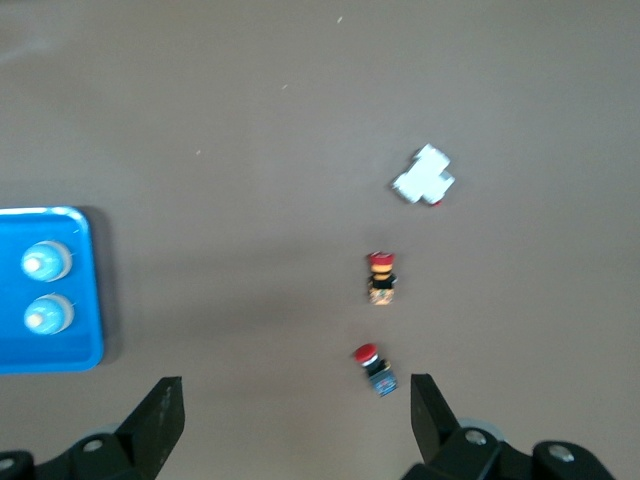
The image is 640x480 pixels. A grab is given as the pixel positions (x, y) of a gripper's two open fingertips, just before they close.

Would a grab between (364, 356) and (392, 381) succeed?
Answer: No

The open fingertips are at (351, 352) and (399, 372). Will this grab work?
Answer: Yes

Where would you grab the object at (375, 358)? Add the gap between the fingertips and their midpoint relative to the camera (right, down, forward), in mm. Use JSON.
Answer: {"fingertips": [[361, 375], [391, 357]], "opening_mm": 58, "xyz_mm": [88, 204, 632]}

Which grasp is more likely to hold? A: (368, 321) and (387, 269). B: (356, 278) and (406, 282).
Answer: B

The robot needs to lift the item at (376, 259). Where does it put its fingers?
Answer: [[363, 276], [399, 277]]

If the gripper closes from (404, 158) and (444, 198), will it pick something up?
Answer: Yes

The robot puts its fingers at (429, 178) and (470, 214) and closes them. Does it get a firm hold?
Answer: No

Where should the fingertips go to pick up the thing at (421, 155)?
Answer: [[403, 161], [444, 198]]

